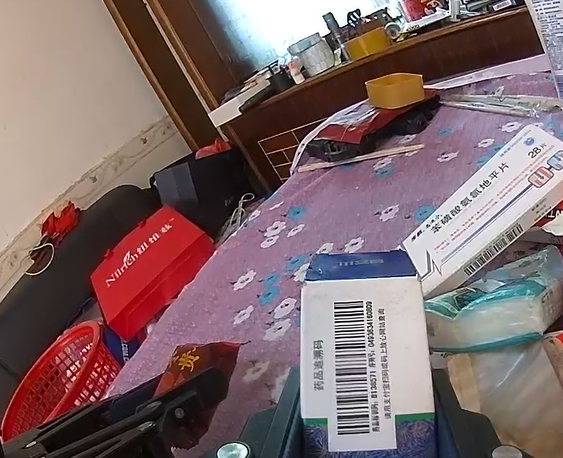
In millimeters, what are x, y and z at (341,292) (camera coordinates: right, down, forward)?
(16, 17, 107)

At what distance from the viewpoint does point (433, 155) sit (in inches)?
15.40

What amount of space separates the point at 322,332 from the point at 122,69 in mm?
1881

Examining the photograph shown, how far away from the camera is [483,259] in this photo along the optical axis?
0.562 ft

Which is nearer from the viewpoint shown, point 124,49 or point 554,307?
point 554,307

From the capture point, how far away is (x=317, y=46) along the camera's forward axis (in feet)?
3.401

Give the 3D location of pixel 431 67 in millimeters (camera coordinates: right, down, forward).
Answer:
(315, -370, 796)

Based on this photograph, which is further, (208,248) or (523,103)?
(208,248)

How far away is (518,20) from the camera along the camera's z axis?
0.617 metres

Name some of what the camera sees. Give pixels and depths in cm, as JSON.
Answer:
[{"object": "teal tissue pack", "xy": [501, 307], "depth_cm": 11.6}, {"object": "snack wrapper", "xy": [199, 355], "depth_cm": 20.6}, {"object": "white-and-blue medicine box", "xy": [368, 385], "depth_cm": 9.1}, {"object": "long white medicine box", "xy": [495, 222], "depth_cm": 17.1}]

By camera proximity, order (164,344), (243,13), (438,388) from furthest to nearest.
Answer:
(243,13) → (164,344) → (438,388)

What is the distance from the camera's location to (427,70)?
80.3 cm

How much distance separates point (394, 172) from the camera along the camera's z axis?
1.356 feet

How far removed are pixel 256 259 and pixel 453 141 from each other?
0.808ft

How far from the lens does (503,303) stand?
116 millimetres

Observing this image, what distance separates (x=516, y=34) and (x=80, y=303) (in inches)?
55.17

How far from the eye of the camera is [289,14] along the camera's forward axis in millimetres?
1325

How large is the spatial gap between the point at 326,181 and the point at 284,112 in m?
0.729
